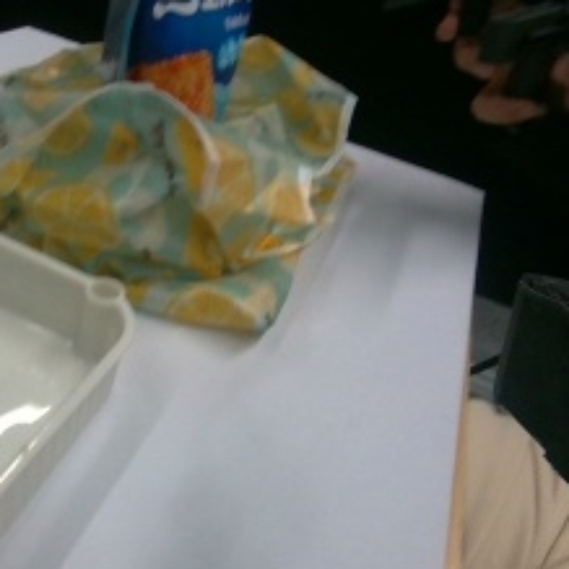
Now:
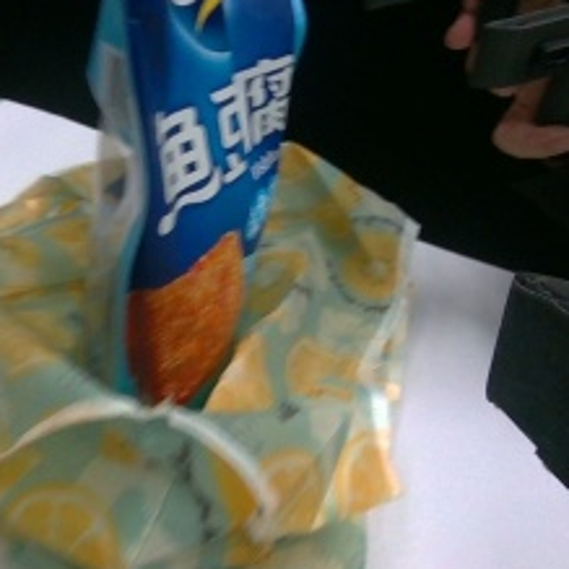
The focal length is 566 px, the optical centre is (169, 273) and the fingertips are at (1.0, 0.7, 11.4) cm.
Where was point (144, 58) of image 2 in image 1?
out of view
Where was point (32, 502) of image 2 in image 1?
[52, 192]
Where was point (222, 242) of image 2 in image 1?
[198, 55]
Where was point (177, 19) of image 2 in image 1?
out of view
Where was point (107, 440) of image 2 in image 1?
[109, 149]
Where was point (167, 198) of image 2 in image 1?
out of view
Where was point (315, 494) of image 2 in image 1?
[249, 187]
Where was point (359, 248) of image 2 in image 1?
[312, 121]
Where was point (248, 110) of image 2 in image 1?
out of view
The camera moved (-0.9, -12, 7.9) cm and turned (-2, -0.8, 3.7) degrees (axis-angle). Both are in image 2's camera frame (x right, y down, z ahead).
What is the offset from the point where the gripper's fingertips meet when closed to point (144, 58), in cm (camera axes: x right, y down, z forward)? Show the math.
Same point in image 1: out of view, so can't triangulate
Depth ≈ 17.3 cm
Right of the camera = (x - centre x) * depth / focal length = (144 - 169) * 17.3 / 566 = -0.8 cm
Down from the camera = (y - centre y) * depth / focal length = (58 - 273) * 17.3 / 566 = -6.6 cm
From the fingertips = (right, down, depth) - fingertips = (-0.8, -6.6, 17.3) - (1.0, 0.7, 11.4) = (-1.8, -7.3, 5.9) cm
Between the fingers? no
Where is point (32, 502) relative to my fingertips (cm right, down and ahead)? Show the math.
Same point in image 1: (52, 192)
Lens distortion: small
With the camera's turn undone = (52, 192) rotated by (2, 0.8, -3.7) degrees = (54, 180)
Disparity in y = 180 - 502 = -322 px
Pixels from centre = 180 - 273 = -93 px
Depth = (focal length * move down - pixels from centre * move ahead) / disparity = (566 * (-12) - (-93) * 7.9) / (-322) = (-6792 - (-734.7)) / (-322) = -6057.3 / (-322) = 18.8 cm
Right of the camera = (x - centre x) * depth / focal length = (32 - 169) * 18.8 / 566 = -4.6 cm
Down from the camera = (y - centre y) * depth / focal length = (502 - 273) * 18.8 / 566 = 7.6 cm
From the fingertips = (right, down, depth) - fingertips = (-4.6, 7.6, 18.8) - (1.0, 0.7, 11.4) = (-5.6, 6.9, 7.4) cm
Between the fingers? no
